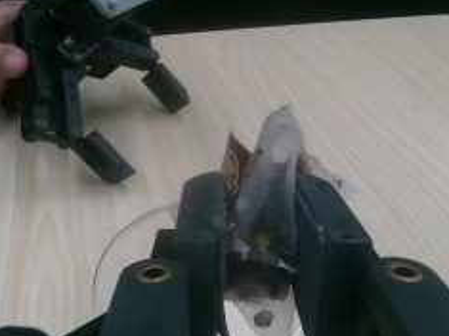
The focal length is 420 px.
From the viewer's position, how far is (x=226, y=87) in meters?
0.393

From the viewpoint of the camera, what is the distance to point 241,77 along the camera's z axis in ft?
1.329

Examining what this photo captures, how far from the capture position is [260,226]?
0.085 m

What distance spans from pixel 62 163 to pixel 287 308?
0.841 feet

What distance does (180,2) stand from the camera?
797mm

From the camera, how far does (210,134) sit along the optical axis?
341 mm

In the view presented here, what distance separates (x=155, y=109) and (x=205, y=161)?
0.261ft

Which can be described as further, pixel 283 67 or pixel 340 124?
pixel 283 67

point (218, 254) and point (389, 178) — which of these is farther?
point (389, 178)

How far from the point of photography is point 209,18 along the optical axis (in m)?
0.839

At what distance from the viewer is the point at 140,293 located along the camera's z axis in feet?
0.206

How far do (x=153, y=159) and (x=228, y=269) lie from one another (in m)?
0.240

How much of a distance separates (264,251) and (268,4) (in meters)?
0.864

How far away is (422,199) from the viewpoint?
0.981 feet

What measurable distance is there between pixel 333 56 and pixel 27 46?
305 mm

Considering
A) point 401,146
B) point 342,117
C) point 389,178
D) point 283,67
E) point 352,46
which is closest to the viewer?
point 389,178

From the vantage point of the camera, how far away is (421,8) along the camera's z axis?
103.7 cm

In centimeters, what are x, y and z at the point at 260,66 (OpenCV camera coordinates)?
(3.6, -10.3, 42.2)

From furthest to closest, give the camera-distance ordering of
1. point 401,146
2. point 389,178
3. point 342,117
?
1. point 342,117
2. point 401,146
3. point 389,178

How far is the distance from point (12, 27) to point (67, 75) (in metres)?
0.053

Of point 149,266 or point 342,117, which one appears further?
point 342,117

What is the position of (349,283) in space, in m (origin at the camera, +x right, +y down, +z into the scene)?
(0.022, 0.021, 0.074)

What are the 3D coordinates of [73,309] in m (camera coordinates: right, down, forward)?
(-0.082, 0.078, 0.222)
